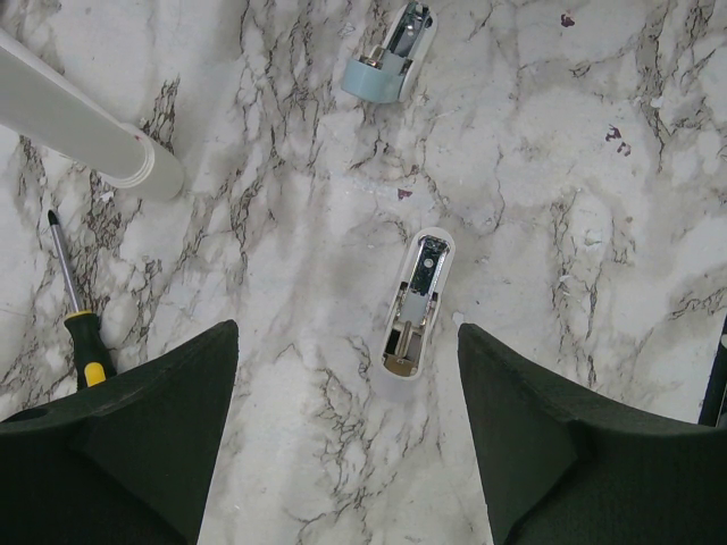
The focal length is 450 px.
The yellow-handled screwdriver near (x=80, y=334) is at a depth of 0.276 metres.
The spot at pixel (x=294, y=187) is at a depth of 0.288 metres.
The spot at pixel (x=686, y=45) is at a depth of 0.277 metres.
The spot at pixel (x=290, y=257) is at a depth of 0.286 metres.
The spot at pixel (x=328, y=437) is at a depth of 0.278 metres.
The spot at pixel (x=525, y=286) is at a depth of 0.276 metres.
